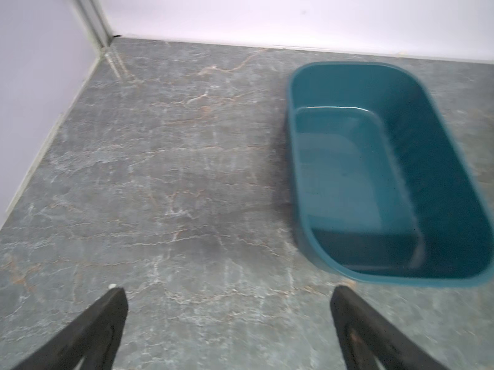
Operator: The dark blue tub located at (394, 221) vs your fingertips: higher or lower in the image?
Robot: higher
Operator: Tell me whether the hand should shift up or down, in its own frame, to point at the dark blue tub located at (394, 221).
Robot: down
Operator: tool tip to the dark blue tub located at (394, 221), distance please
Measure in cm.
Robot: 24.8
